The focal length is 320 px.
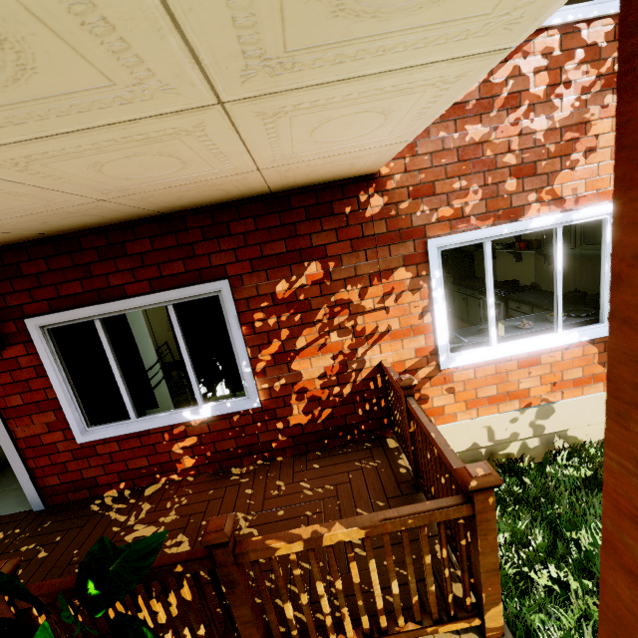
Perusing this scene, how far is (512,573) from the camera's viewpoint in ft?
9.11

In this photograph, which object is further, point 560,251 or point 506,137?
point 560,251

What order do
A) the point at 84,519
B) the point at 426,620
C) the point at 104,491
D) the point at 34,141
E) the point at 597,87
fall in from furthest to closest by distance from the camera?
the point at 104,491, the point at 84,519, the point at 597,87, the point at 426,620, the point at 34,141

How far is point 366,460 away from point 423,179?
113 inches

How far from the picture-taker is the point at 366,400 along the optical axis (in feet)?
11.6

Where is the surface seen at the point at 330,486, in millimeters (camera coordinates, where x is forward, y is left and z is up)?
(3096, -111, -1630)

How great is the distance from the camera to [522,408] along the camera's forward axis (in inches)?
145

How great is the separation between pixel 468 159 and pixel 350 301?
1.74 metres

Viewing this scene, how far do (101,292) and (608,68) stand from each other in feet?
17.0

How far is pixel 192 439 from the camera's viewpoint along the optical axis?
11.6ft

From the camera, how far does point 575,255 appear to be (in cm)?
398

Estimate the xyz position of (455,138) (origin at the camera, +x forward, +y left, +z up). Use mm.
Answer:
(2965, -1265, 1682)

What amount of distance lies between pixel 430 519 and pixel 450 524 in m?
0.79

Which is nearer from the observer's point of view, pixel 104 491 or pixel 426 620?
pixel 426 620

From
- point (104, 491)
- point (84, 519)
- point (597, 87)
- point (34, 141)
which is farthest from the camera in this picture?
point (104, 491)

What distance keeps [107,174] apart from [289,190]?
1708mm

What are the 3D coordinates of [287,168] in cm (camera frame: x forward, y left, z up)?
(215, 21, 101)

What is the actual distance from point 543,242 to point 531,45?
2.45 metres

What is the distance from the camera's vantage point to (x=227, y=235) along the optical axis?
10.0 feet

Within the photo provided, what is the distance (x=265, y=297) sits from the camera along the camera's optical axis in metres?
3.21

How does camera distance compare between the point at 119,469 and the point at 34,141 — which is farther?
the point at 119,469

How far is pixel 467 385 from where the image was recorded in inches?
141

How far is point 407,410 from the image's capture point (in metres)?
2.65
